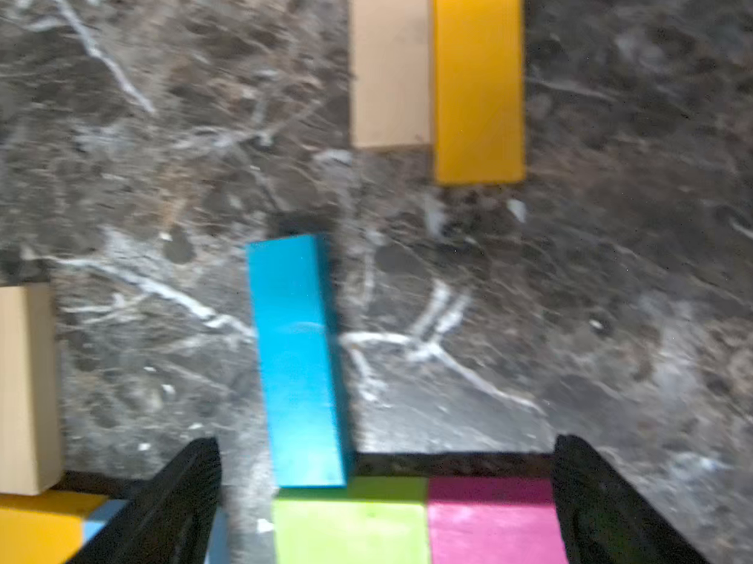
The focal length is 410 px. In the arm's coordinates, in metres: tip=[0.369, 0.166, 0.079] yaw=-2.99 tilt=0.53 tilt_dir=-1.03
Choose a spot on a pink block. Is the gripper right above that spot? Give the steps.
Pink block: pixel (492, 519)
Going straight down, the gripper lands at: (419, 365)
Gap right in the picture ≈ 0.028 m
Gap up in the picture ≈ -0.045 m
Picture right, in the arm's axes = (cos(yaw), sin(yaw)) = (cos(-2.99), sin(-2.99)) = (-0.989, -0.151)
Picture up, in the arm's axes = (-sin(yaw), cos(yaw)) = (0.151, -0.989)
Move = gap right × picture right + gap up × picture up = 0.028 × (-0.989, -0.151) + (-0.045) × (0.151, -0.989) = (-0.034, 0.040) m
Target = tip + move = (0.369, 0.166) + (-0.034, 0.040) = (0.335, 0.206) m
Distance to move = √((-0.034)² + 0.040²) = 0.052 m
Lined up (within 0.02 m)? 0.052 ≥ 0.02, so no
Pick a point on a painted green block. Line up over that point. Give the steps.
Painted green block: pixel (355, 529)
Going straight down, the gripper lands at: (419, 365)
Gap right in the picture ≈ -0.021 m
Gap up in the picture ≈ -0.054 m
Picture right, in the arm's axes = (cos(yaw), sin(yaw)) = (cos(-2.99), sin(-2.99)) = (-0.989, -0.151)
Picture up, in the arm's axes = (-sin(yaw), cos(yaw)) = (0.151, -0.989)
Move = gap right × picture right + gap up × picture up = -0.021 × (-0.989, -0.151) + (-0.054) × (0.151, -0.989) = (0.013, 0.057) m
Target = tip + move = (0.369, 0.166) + (0.013, 0.057) = (0.382, 0.223) m
Distance to move = √(0.013² + 0.057²) = 0.058 m
Lined up to begin with (within 0.02 m)? 0.058 ≥ 0.02, so no
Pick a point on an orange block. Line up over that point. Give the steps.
Orange block: pixel (28, 526)
Going straight down, the gripper lands at: (419, 365)
Gap right in the picture ≈ -0.176 m
Gap up in the picture ≈ -0.077 m
Picture right, in the arm's axes = (cos(yaw), sin(yaw)) = (cos(-2.99), sin(-2.99)) = (-0.989, -0.151)
Picture up, in the arm's axes = (-sin(yaw), cos(yaw)) = (0.151, -0.989)
Move = gap right × picture right + gap up × picture up = -0.176 × (-0.989, -0.151) + (-0.077) × (0.151, -0.989) = (0.162, 0.103) m
Target = tip + move = (0.369, 0.166) + (0.162, 0.103) = (0.531, 0.269) m
Distance to move = √(0.162² + 0.103²) = 0.192 m
Lined up to begin with (within 0.02 m)? 0.192 ≥ 0.02, so no
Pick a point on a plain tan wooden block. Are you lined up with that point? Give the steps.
Plain tan wooden block: pixel (16, 355)
Going straight down, the gripper lands at: (419, 365)
Gap right in the picture ≈ -0.182 m
Gap up in the picture ≈ -0.005 m (measured parallel to the ground, though from here the point appears above the landing spot)
Picture right, in the arm's axes = (cos(yaw), sin(yaw)) = (cos(-2.99), sin(-2.99)) = (-0.989, -0.151)
Picture up, in the arm's axes = (-sin(yaw), cos(yaw)) = (0.151, -0.989)
Move = gap right × picture right + gap up × picture up = -0.182 × (-0.989, -0.151) + (-0.005) × (0.151, -0.989) = (0.179, 0.032) m
Target = tip + move = (0.369, 0.166) + (0.179, 0.032) = (0.548, 0.198) m
Distance to move = √(0.179² + 0.032²) = 0.182 m
Lined up (within 0.02 m)? 0.182 ≥ 0.02, so no
